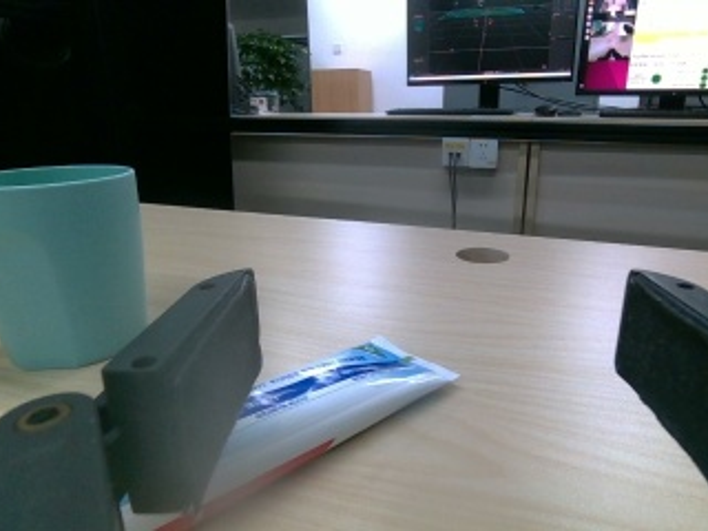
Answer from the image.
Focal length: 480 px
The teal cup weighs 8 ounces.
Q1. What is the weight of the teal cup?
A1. 8 ounces

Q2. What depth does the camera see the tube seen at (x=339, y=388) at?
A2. Estimated at 20.4 centimetres.

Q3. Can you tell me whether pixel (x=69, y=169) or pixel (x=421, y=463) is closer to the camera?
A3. Pretty sure it's pixel (x=421, y=463).

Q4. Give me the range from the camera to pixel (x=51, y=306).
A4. Somewhere near 25.8 centimetres.

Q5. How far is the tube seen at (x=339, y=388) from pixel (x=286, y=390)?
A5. Approximately 2.2 centimetres.

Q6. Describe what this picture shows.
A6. A robot gripper's two dark jaws are spread over a light wooden table with a white and blue tube and a teal cup on it, with monitors on a desk in the background.

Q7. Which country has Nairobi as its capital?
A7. Kenya

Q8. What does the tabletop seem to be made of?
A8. Light wood or wood laminate

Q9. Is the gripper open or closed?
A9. Open

